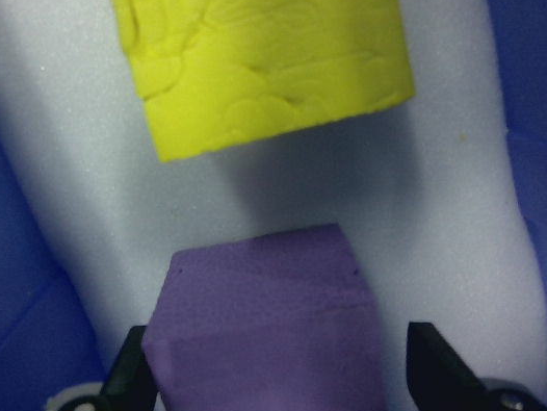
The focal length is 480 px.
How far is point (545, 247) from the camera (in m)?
0.172
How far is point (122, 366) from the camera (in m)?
0.121
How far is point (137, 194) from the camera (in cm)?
16.9
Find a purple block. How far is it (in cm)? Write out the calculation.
Pixel: (266, 336)
Opposite edges: (145, 335), (378, 320)
Span in pixels = √((378 − 145)² + (335 − 320)²) = 233 px
Physical span ≈ 6.2 cm
Depth = focal length × physical span / span in pixels = 480 × 6.2 / 233 = 12.8 cm
